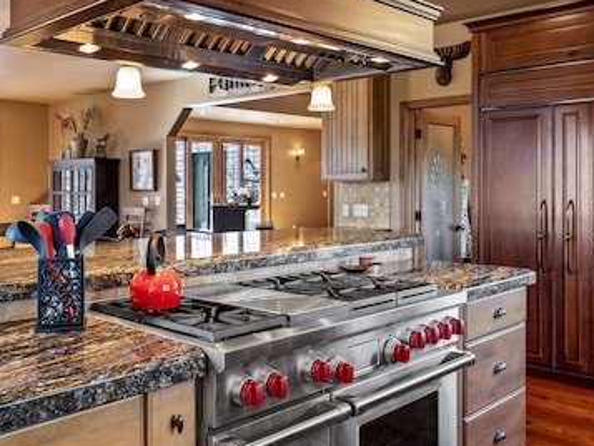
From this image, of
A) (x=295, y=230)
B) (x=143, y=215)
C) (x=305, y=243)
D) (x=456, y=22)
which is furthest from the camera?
(x=143, y=215)

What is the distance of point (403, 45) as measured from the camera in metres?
2.18

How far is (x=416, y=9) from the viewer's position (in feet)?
7.31

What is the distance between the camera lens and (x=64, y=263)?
170 centimetres

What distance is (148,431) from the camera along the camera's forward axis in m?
1.40

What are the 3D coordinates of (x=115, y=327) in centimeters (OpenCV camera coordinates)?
(-50, 29, 175)

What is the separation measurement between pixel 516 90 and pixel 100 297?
3222mm

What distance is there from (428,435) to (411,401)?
0.21 m

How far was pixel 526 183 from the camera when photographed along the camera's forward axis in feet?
14.1

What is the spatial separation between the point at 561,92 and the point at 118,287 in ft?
10.4

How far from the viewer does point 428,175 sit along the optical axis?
574 cm

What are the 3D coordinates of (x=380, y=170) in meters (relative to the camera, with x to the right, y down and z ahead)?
(0.69, -0.44, 5.45)

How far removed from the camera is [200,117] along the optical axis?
10.5 meters

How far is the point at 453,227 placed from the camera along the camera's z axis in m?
6.22

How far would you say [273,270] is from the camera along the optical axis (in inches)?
106

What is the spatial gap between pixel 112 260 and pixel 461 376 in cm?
137

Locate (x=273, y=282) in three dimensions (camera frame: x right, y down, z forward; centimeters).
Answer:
(-9, 22, 247)

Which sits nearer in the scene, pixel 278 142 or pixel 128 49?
pixel 128 49

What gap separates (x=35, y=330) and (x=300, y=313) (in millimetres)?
719

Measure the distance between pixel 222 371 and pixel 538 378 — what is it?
338 cm

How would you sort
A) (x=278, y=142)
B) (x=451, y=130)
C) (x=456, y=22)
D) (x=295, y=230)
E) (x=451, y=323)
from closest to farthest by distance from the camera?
(x=451, y=323) → (x=295, y=230) → (x=456, y=22) → (x=451, y=130) → (x=278, y=142)

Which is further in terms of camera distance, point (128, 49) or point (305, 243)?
point (305, 243)

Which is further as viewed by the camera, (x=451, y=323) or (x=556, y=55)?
(x=556, y=55)
